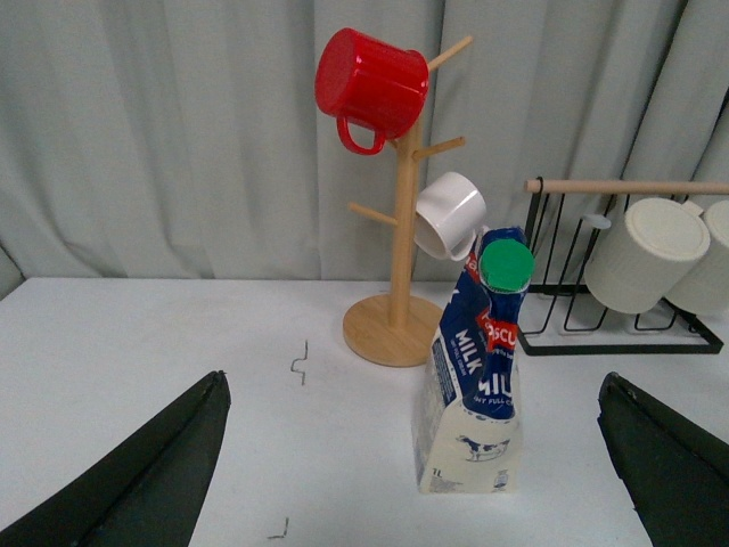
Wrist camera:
**Question:** From where this photo was taken, how far away is the round green screw cap, in m? Answer in JSON.
**Answer:** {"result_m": 0.267}

**Question:** Left or right of the gripper: the round green screw cap? Answer in JSON.
**Answer:** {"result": "right"}

**Question:** The cup at pixel x=370, y=84 sideways from the fingers: how far, in m? Answer in JSON. Positive means right.
**Answer:** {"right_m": -0.004}

**Question:** How much does the wrist need to advance for the fingertips to be even with the cup at pixel x=370, y=84, in m? Answer in JSON.
**Answer:** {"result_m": 0.297}

